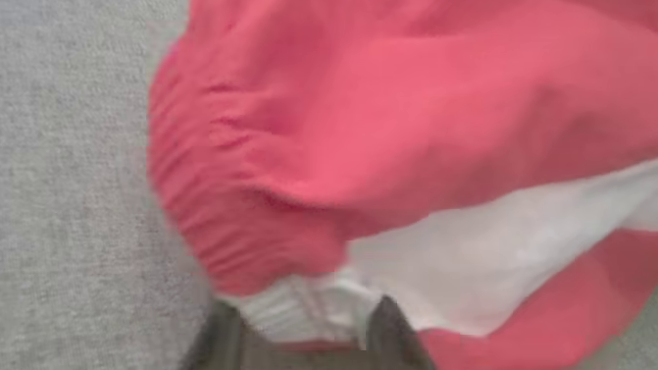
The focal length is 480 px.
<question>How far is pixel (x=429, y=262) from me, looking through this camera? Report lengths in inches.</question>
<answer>4 inches.</answer>
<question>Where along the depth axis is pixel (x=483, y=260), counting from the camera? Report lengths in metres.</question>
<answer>0.12 metres.</answer>
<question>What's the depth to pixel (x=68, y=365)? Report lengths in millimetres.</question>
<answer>88 millimetres.</answer>
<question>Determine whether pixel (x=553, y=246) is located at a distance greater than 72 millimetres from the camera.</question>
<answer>Yes.</answer>
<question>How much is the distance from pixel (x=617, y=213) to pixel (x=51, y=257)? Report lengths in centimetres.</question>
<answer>14 centimetres.</answer>
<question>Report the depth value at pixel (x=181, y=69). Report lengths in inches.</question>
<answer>4 inches.</answer>
